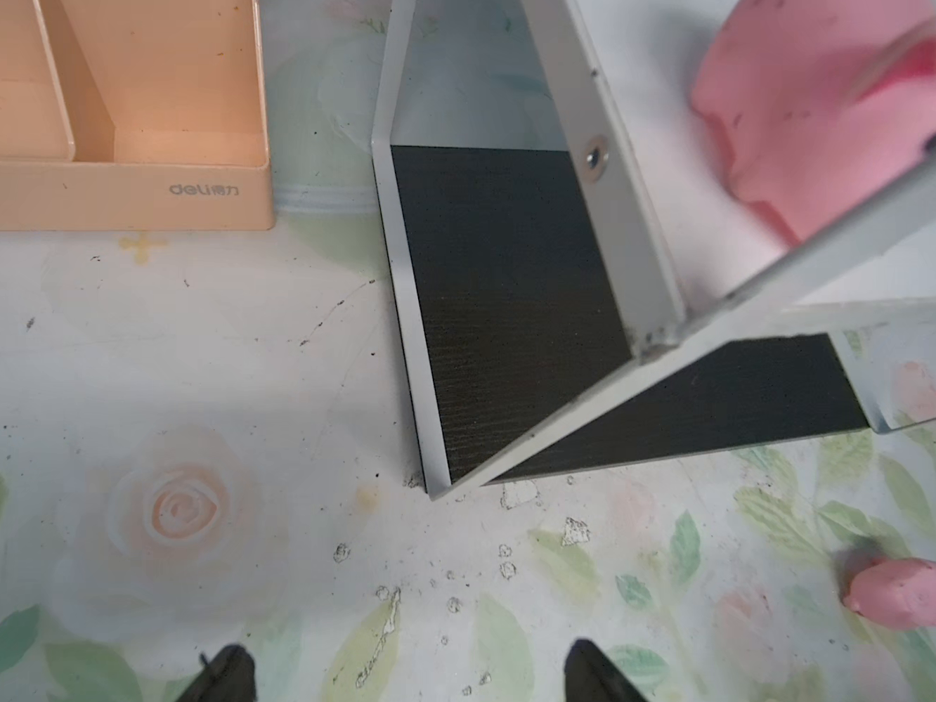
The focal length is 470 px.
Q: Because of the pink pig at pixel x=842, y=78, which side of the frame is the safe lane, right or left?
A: left
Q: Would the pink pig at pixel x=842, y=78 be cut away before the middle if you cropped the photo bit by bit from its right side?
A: yes
